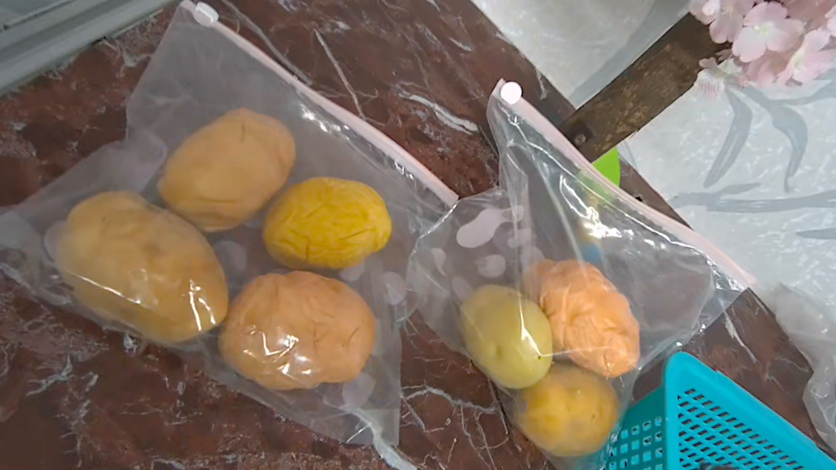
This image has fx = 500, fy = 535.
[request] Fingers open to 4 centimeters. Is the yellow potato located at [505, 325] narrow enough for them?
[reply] No.
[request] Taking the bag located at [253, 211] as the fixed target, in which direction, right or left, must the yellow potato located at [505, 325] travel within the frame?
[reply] Left.
